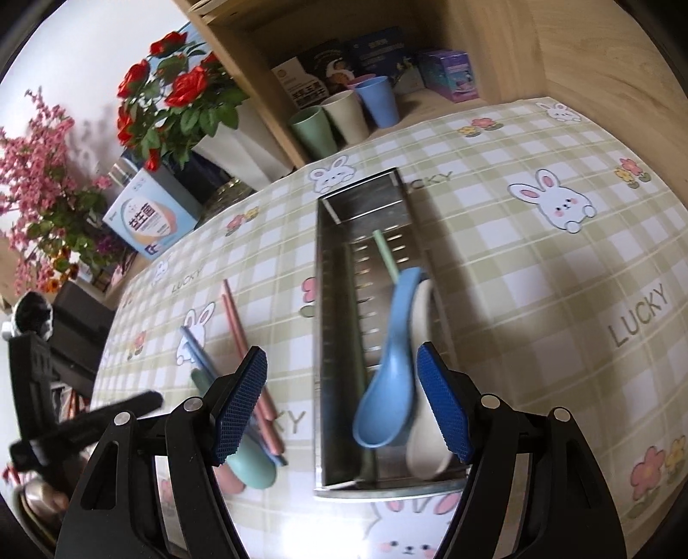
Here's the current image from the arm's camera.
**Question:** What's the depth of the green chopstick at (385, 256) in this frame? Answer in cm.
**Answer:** That's 25.0 centimetres.

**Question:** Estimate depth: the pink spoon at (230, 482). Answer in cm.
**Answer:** Around 17.3 centimetres.

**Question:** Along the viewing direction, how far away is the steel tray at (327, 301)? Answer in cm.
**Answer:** About 21.2 centimetres.

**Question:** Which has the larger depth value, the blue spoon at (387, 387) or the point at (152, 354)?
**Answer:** It's the point at (152, 354).

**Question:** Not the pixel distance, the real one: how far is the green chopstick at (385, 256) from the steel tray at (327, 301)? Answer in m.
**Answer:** ~0.077 metres

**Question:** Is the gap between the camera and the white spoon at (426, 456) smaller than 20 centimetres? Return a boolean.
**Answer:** true

